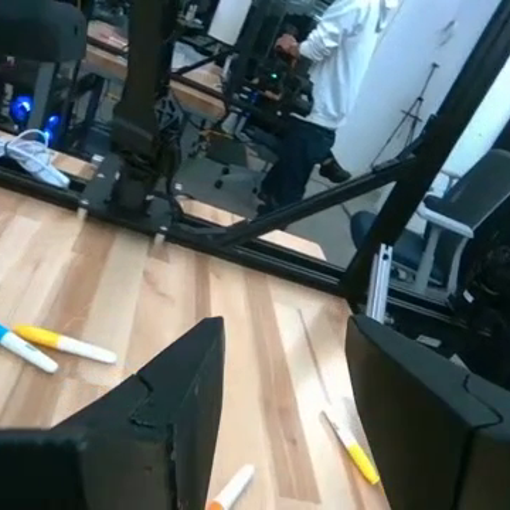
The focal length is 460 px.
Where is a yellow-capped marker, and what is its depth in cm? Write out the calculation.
Location: (41, 337)
Edges: (15, 328), (115, 360)
Size in the image = √((115 - 15)² + (360 - 328)²) = 105 px
Actual size ≈ 8.7 cm
Depth = focal length × actual size / size in the image = 460 × 8.7 / 105 = 38.1 cm
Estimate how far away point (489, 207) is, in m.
1.922
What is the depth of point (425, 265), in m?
1.922
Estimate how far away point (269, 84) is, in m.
2.341
